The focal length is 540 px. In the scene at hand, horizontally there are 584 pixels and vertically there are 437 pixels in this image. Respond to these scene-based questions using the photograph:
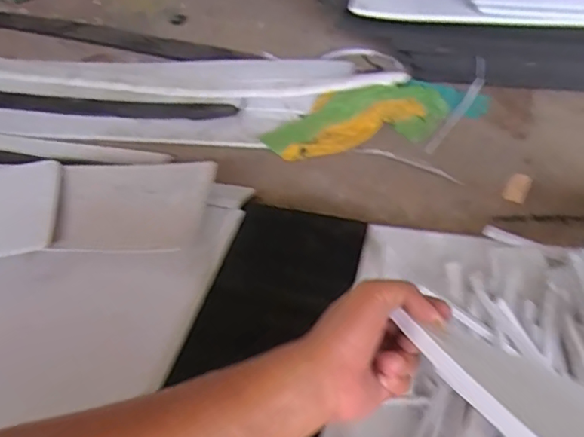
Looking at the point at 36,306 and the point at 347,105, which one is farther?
the point at 347,105

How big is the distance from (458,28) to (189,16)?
2.441 ft

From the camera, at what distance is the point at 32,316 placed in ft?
2.685

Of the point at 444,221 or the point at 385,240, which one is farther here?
the point at 444,221

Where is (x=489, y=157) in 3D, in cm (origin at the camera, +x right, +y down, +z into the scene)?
(40.9, -12.6, 111.2)

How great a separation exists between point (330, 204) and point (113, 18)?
99.0cm

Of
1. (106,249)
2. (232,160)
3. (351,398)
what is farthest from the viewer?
(232,160)

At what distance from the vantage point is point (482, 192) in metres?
1.050

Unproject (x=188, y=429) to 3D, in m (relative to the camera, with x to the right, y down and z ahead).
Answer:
(-0.065, 0.133, 0.337)

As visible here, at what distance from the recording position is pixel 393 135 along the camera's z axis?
3.786ft

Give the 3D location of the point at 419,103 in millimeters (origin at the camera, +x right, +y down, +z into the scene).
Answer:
(279, -252, 1176)

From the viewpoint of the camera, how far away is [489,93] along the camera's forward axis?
1199 mm

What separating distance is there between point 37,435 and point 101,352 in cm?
51.0

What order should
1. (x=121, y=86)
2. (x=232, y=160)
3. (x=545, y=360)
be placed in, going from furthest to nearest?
1. (x=121, y=86)
2. (x=232, y=160)
3. (x=545, y=360)

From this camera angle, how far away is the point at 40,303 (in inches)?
32.77

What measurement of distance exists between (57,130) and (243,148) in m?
0.432

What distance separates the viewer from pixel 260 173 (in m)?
1.100

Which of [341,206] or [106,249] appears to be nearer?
[106,249]

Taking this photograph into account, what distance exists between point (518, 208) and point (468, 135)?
0.211 meters

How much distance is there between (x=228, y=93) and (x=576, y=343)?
0.877m

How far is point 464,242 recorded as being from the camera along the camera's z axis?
0.846 meters

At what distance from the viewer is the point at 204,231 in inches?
35.84

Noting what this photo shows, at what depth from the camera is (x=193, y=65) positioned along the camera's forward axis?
4.300 feet
